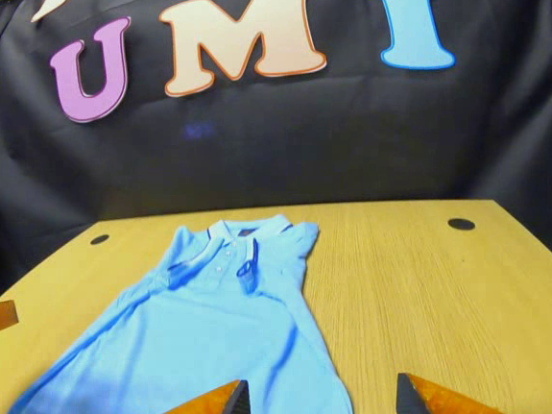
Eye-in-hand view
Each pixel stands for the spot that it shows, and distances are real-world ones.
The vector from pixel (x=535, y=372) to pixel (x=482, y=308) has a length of 12.6 centimetres.
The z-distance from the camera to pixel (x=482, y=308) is 30.4 centimetres.
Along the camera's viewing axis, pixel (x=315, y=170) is 69.2 centimetres out.
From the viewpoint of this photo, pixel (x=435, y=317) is 31.2 centimetres away.
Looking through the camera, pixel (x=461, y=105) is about 57.8 centimetres away.
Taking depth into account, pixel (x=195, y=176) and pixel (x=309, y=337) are 54.6 centimetres apart.
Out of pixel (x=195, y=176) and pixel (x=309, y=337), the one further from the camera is pixel (x=195, y=176).
